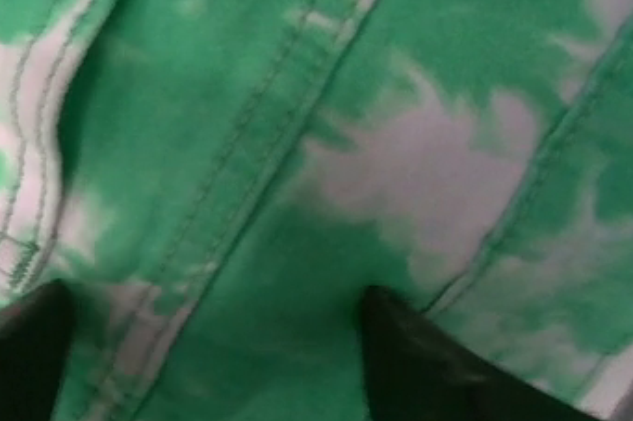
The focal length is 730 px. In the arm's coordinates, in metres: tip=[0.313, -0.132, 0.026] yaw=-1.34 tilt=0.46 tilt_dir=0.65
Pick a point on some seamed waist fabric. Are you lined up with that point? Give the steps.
Seamed waist fabric: at (262, 45)
Spot straight below the gripper: (212, 303)
Gap right in the image: about 0.010 m
Gap up in the image: about 0.054 m
Image right, in the arm's axes = (cos(yaw), sin(yaw)) = (cos(-1.34), sin(-1.34)) = (0.229, -0.973)
Image up, in the arm's axes = (-sin(yaw), cos(yaw)) = (0.973, 0.229)
Move = gap right * image right + gap up * image up = 0.010 * (0.229, -0.973) + 0.054 * (0.973, 0.229) = (0.055, 0.003) m
Target = tip + move = (0.313, -0.132) + (0.055, 0.003) = (0.368, -0.129) m
Length of the move = sqrt(0.055^2 + 0.003^2) = 0.055 m
Lined up (within 0.02 m)? 0.055 >= 0.02, so no
